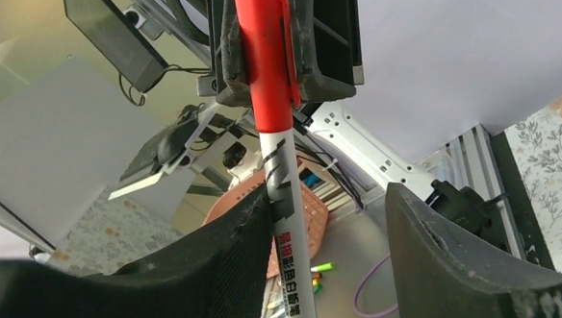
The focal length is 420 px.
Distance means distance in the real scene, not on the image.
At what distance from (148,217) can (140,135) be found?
535 mm

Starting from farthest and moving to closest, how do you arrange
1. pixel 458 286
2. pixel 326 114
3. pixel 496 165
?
pixel 496 165 → pixel 326 114 → pixel 458 286

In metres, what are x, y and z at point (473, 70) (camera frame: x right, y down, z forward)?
(0.342, -0.157, 0.694)

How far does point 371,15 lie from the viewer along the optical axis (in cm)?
67.8

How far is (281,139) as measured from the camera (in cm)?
12.1

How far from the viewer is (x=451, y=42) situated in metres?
0.673

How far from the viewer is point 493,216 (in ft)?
1.918

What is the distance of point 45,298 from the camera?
0.126 feet

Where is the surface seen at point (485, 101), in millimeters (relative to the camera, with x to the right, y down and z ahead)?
(378, -107, 726)

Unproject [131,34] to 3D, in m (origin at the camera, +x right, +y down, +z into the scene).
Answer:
(-0.214, -0.181, 0.622)

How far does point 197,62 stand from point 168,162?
0.208 meters

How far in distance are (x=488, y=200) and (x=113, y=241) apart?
1987 millimetres

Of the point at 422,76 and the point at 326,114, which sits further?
the point at 422,76

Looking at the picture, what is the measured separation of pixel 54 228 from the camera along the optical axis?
2056mm

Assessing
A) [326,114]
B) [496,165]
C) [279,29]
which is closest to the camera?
[279,29]

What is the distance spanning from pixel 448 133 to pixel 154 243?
1.911m

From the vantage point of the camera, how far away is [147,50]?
2.052 ft

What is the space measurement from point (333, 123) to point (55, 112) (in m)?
2.215

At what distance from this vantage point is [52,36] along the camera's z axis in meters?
2.499

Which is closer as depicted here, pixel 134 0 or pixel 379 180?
pixel 379 180

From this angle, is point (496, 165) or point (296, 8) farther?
point (496, 165)

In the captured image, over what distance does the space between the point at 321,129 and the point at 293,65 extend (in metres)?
0.454

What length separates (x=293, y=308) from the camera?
0.444ft
